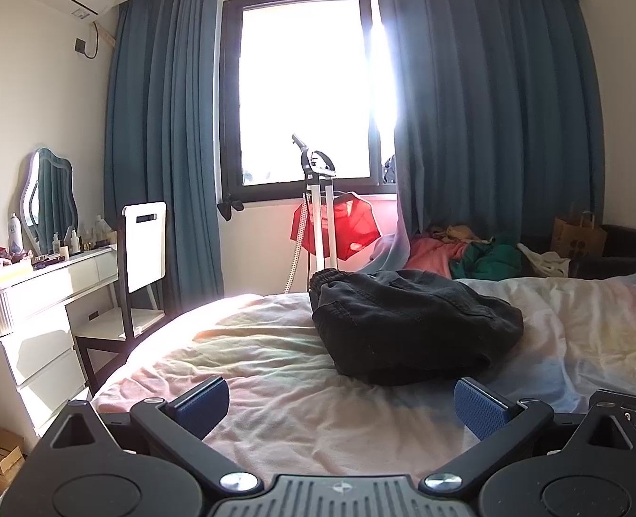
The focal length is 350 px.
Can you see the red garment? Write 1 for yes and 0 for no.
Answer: 1
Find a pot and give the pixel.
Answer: I can't answer that: there isn't a pot in the photo.
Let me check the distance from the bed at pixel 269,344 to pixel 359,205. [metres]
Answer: I get 1.10 meters.
